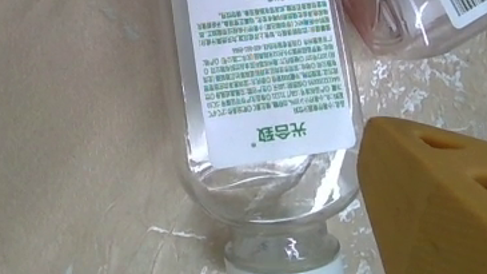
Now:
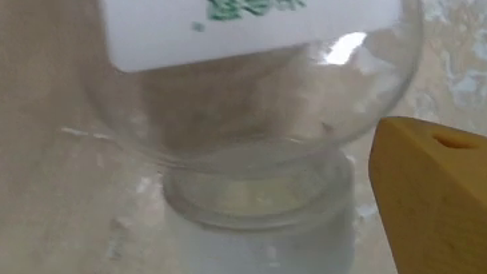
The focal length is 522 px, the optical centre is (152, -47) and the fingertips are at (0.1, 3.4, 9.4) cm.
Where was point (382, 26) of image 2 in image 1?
[345, 147]
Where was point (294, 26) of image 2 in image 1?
[301, 145]
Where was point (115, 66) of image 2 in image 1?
[210, 165]
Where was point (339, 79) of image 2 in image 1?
[324, 180]
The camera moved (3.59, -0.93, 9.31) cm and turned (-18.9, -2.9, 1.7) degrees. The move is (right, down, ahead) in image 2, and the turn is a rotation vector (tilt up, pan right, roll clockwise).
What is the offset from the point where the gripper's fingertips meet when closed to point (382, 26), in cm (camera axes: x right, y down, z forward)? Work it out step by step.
Match in image 1: (345, 147)
Lens distortion: small
With the camera's turn undone = (345, 147) rotated by (18.9, 2.9, -1.7) degrees = (366, -37)
Shift in y = -37 - 26 = -63 px
Pixels from centre = -37 - (-47) = 10 px
Depth = (focal length * move down - pixels from centre * move ahead) / shift = (522 * (-0.93) - 10 * 9.31) / (-63) = (-485.46 - 93.1) / (-63) = -578.56 / (-63) = 9.2 cm
Right of the camera = (x - centre x) * depth / focal length = (382 - 152) * 9.2 / 522 = 4.1 cm
Down from the camera = (y - centre y) * depth / focal length = (26 - (-47)) * 9.2 / 522 = 1.3 cm
From the fingertips = (right, down, depth) - fingertips = (4.1, 1.3, 9.2) - (0.1, 3.4, 9.4) = (4.0, -2.1, -0.2) cm
Would the fingertips close on that exact spot? no
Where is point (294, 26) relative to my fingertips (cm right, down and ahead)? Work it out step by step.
Match in image 1: (301, 145)
Lens distortion: small
With the camera's turn undone = (301, 145) rotated by (18.9, 2.9, -1.7) degrees = (323, -38)
Shift in y = -38 - 26 = -64 px
Pixels from centre = -38 - (-47) = 9 px
Depth = (focal length * move down - pixels from centre * move ahead) / shift = (522 * (-0.93) - 9 * 9.31) / (-64) = (-485.46 - 83.79) / (-64) = -569.25 / (-64) = 8.9 cm
Right of the camera = (x - centre x) * depth / focal length = (294 - 152) * 8.9 / 522 = 2.4 cm
Down from the camera = (y - centre y) * depth / focal length = (26 - (-47)) * 8.9 / 522 = 1.2 cm
From the fingertips = (right, down, depth) - fingertips = (2.4, 1.2, 8.9) - (0.1, 3.4, 9.4) = (2.3, -2.2, -0.5) cm
Would the fingertips close on that exact spot? no
